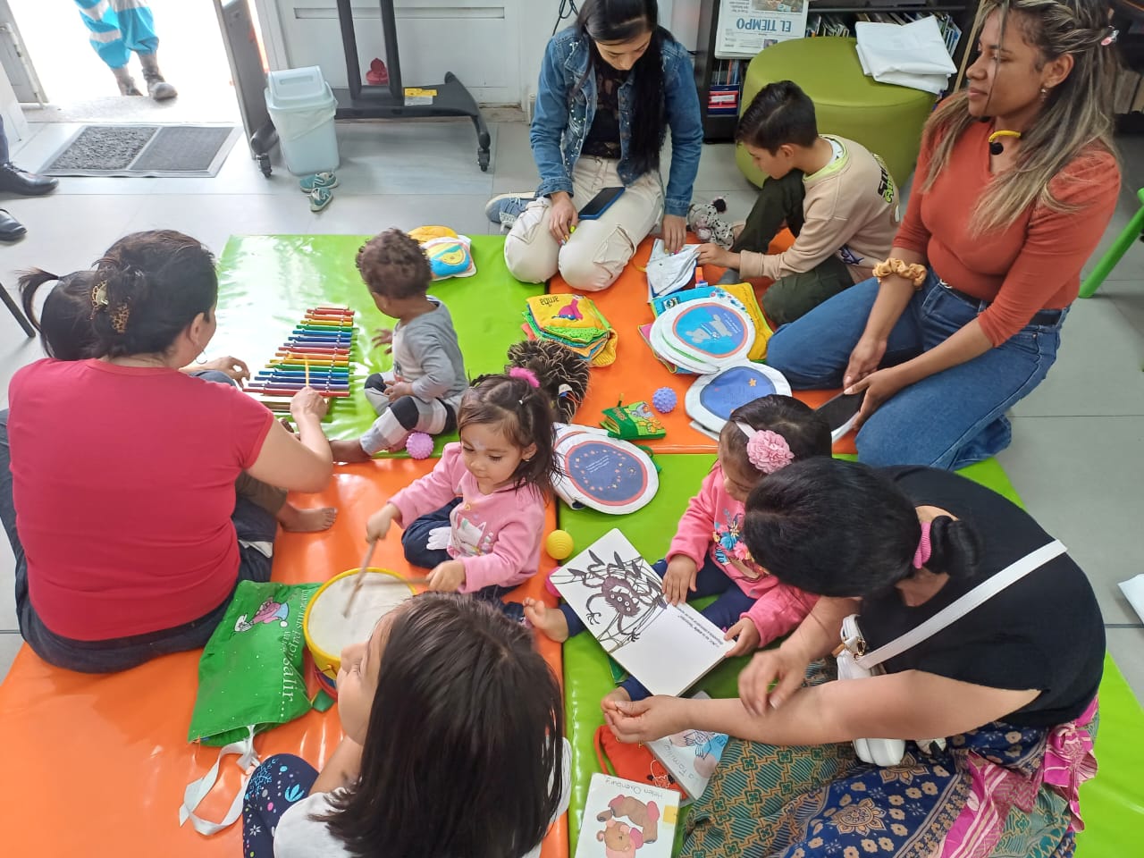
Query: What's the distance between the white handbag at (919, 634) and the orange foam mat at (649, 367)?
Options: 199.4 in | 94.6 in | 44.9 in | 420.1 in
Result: 44.9 in
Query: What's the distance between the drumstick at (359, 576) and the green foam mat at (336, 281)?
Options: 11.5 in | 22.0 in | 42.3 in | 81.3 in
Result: 42.3 in
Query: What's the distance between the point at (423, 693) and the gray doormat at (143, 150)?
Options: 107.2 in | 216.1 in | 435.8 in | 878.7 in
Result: 107.2 in
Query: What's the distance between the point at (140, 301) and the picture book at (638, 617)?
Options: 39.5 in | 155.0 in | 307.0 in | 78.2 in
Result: 39.5 in
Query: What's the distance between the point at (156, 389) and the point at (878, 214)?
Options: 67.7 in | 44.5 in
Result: 67.7 in
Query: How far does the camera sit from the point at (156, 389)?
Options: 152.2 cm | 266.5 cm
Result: 152.2 cm
